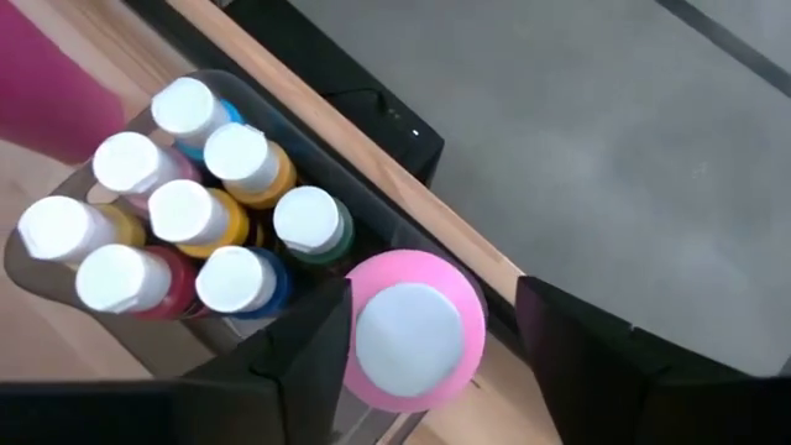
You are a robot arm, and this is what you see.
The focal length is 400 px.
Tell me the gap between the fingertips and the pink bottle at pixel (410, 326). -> 1.7cm
